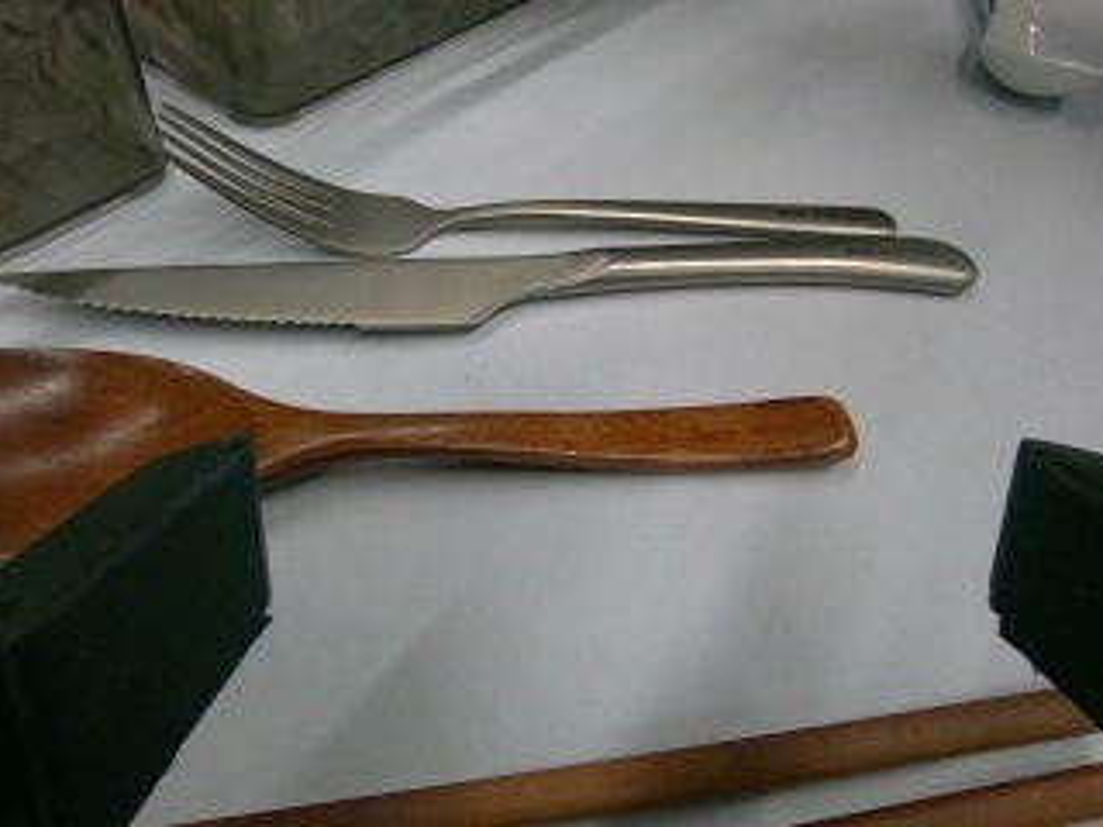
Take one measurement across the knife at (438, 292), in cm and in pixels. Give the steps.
Actual size ≈ 21.0 cm
Opposite edges: (102, 306), (974, 270)
Size in pixels = sqrt((974 - 102)^2 + (306 - 270)^2) = 873 px
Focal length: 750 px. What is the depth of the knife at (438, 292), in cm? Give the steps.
Depth = focal length * actual size / size in pixels = 750 * 21.0 / 873 = 18.0 cm
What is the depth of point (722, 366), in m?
0.17
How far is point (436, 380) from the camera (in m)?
0.16
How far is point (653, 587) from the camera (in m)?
0.13
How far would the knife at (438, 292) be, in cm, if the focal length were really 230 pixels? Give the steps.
Depth = focal length * actual size / size in pixels = 230 * 21.0 / 873 = 5.5 cm
